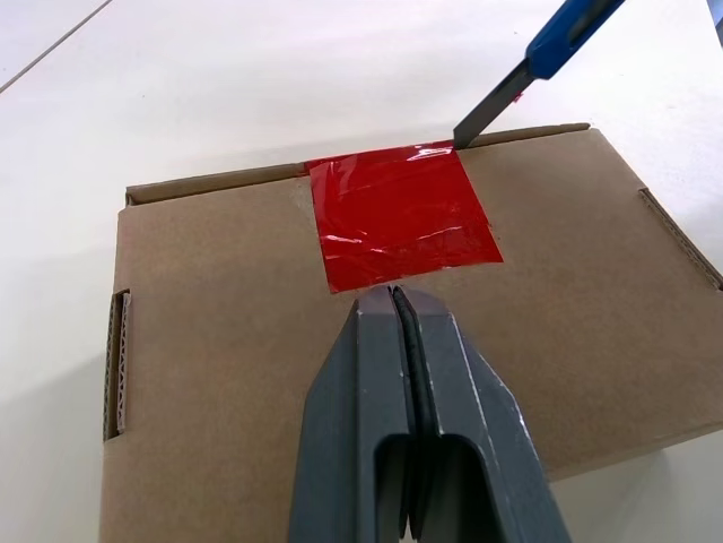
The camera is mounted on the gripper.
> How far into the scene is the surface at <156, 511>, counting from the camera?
3.2 in.
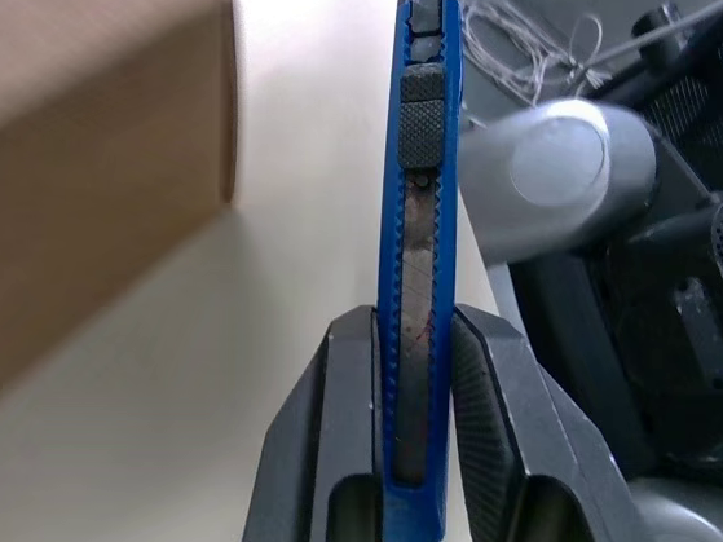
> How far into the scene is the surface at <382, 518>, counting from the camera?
2.5 in.
